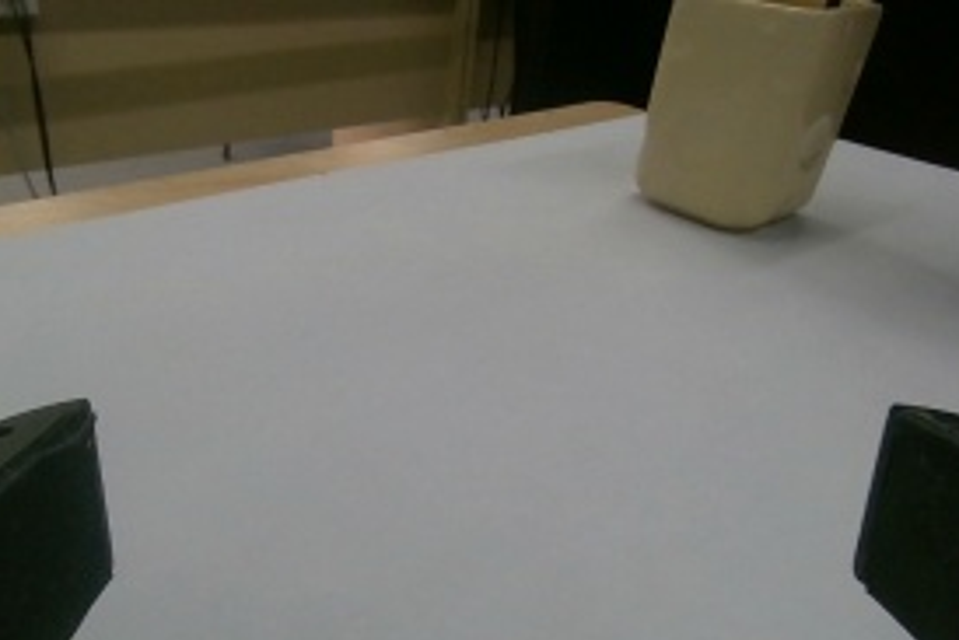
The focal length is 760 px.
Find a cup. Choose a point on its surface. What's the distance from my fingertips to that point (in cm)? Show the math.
Where the fingertips would meet: pixel (470, 433), depth ≈ 11.2 cm
Cup: pixel (761, 57), depth ≈ 36.5 cm
Forward = object depth − fingertip depth = 36.5 − 11.2 = 25.3 cm
Right of the fingertips ≈ 16.4 cm
Down from the fingertips ≈ -17.8 cm
Distance = √(forward² + right² + down²) = √(25.3² + 16.4² + (-17.8)²) = 35.0 cm
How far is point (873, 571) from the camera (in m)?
0.094
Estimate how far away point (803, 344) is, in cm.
32.0
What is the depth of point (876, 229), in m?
0.433
